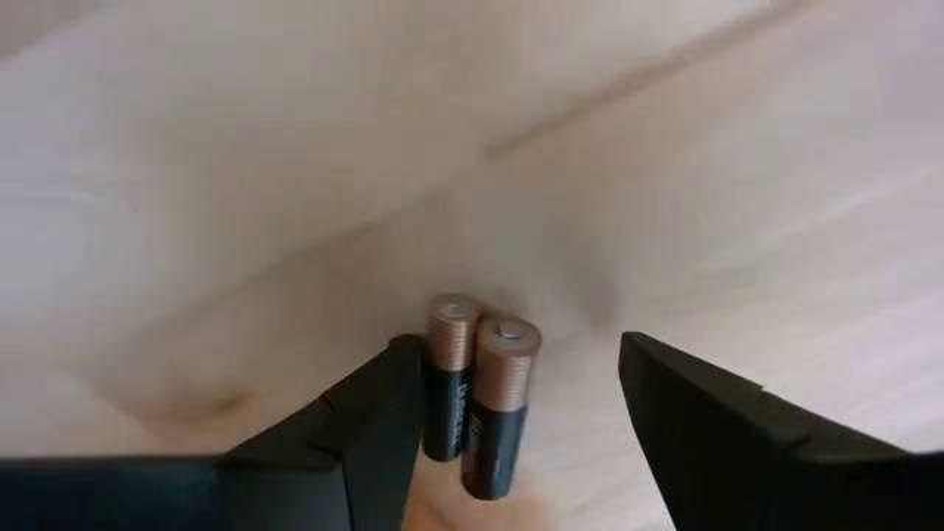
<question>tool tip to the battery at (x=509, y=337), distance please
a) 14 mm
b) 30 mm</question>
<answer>a</answer>
